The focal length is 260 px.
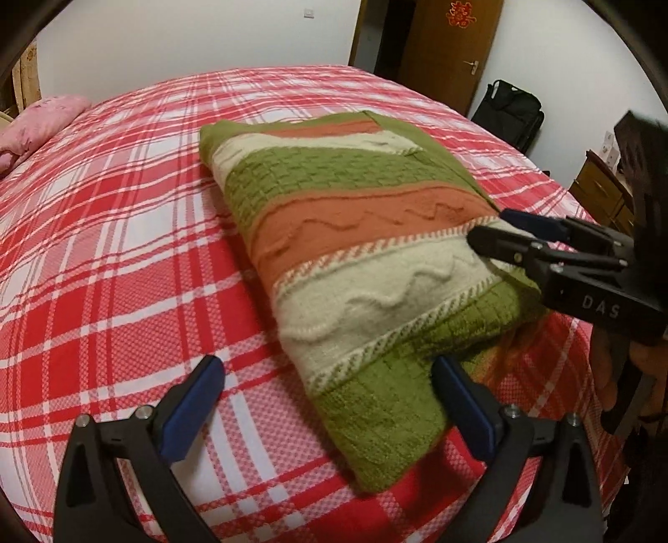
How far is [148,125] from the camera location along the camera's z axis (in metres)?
0.284

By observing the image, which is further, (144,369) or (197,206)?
(197,206)

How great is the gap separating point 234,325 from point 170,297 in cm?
4.4

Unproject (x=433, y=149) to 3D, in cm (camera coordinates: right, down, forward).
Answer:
(9.9, -12.4, 19.6)

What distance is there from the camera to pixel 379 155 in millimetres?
162

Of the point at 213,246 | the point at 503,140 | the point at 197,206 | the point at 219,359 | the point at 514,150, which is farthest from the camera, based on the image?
the point at 503,140

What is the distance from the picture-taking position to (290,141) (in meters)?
0.158

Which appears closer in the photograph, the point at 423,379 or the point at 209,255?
the point at 423,379

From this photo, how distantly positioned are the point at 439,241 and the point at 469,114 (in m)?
2.538

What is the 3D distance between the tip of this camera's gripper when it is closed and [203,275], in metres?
0.083

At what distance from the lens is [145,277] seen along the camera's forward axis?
13.1 centimetres

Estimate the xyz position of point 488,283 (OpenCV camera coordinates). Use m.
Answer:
(0.085, -0.001, 0.114)

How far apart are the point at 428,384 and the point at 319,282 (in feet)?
0.202

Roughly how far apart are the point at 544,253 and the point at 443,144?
34.4 centimetres

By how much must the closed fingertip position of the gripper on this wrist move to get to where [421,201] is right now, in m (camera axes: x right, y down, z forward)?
(0.057, -0.084, 0.007)

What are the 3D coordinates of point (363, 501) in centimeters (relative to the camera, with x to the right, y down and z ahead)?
(1.6, 9.1, 7.8)

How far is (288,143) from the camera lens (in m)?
0.152

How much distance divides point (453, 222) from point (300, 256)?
100 millimetres

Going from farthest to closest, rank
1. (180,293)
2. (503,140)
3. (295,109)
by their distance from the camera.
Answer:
(503,140) > (295,109) > (180,293)

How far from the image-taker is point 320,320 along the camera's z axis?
8.9 centimetres

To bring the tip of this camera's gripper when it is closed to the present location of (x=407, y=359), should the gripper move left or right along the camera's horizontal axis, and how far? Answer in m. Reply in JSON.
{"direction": "right", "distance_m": 0.032}

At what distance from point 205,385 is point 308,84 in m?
0.694

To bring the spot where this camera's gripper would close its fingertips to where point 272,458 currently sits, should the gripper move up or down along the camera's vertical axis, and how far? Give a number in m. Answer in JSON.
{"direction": "down", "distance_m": 0.037}

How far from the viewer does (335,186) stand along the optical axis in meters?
0.125

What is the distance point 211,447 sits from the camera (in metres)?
0.084

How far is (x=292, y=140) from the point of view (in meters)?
0.163

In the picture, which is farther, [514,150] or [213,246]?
[514,150]
